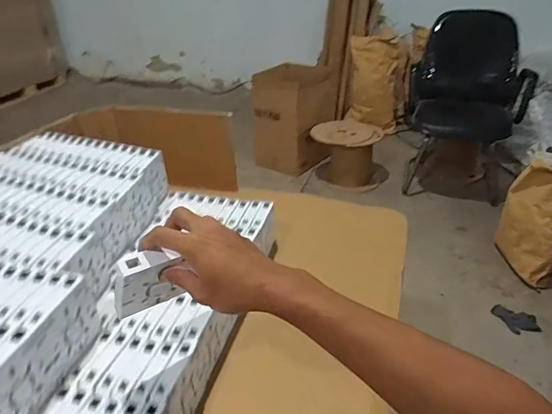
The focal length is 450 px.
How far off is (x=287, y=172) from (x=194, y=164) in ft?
5.024

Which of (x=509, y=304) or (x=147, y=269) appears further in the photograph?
(x=509, y=304)

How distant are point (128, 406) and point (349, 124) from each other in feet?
6.702

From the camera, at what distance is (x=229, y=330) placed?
0.657 metres

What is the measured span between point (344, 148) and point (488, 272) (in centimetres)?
95.3

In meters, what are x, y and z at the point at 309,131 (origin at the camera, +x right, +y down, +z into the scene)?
(0.180, -0.407, 2.402)

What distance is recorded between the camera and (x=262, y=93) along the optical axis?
99.12 inches

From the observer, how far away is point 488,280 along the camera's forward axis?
177.4 centimetres

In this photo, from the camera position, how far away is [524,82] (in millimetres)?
2159

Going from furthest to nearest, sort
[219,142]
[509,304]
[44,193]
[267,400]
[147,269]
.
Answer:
1. [509,304]
2. [219,142]
3. [44,193]
4. [267,400]
5. [147,269]

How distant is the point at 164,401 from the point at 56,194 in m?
0.396

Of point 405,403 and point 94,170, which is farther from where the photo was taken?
point 94,170

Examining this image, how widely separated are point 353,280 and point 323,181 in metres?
1.558

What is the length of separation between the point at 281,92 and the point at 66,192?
1.821 meters

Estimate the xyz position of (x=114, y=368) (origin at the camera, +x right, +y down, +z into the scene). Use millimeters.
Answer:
(-192, 192, 536)

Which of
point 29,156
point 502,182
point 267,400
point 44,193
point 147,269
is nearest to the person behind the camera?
point 147,269

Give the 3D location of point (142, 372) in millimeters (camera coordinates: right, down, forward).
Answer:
(-156, 193, 528)

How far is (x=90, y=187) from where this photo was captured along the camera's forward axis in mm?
736

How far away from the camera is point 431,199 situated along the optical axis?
2113mm

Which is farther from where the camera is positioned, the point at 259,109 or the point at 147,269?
the point at 259,109

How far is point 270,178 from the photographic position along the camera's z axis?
2617 mm

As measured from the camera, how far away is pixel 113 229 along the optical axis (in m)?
0.699

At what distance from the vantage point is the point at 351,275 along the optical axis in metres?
0.970
